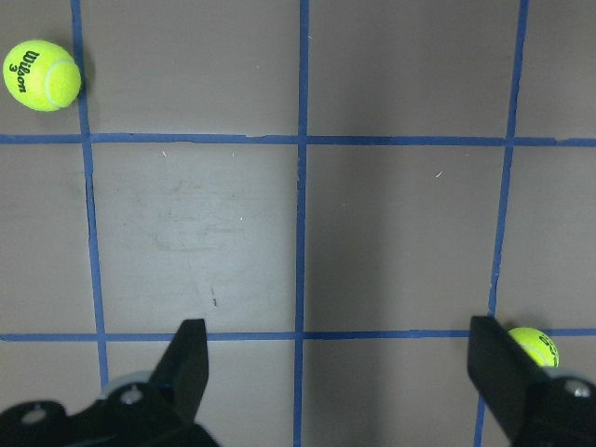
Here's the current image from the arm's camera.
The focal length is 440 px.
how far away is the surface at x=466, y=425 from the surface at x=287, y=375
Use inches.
9.8
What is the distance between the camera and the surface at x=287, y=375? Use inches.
21.6
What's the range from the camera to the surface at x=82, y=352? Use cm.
53.0
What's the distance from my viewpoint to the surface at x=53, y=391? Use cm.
53.8
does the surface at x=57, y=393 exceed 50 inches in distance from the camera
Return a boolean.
false
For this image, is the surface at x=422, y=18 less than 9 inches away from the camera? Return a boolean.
false
